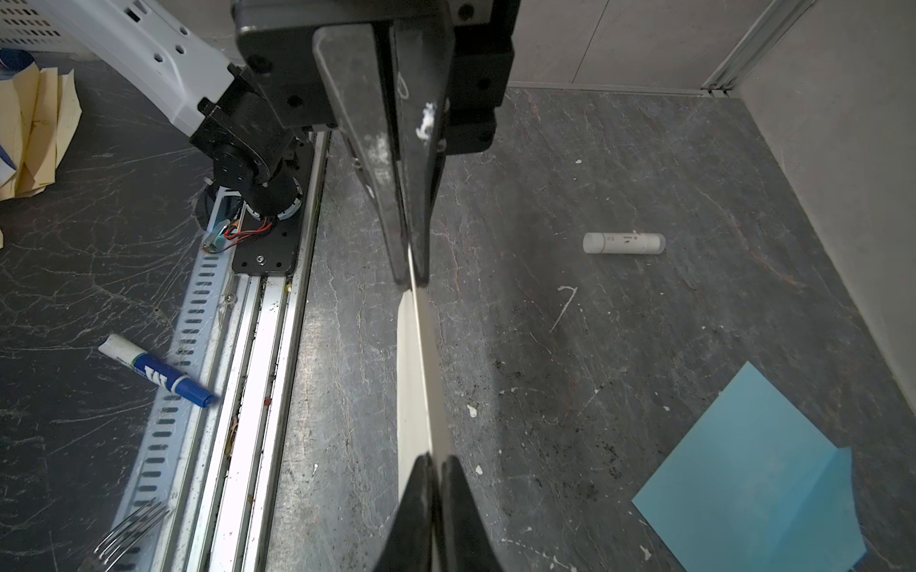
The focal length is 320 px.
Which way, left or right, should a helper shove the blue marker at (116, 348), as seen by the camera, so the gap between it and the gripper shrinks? right
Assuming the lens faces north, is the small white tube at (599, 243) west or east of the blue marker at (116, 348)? east
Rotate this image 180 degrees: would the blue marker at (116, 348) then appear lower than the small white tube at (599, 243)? no
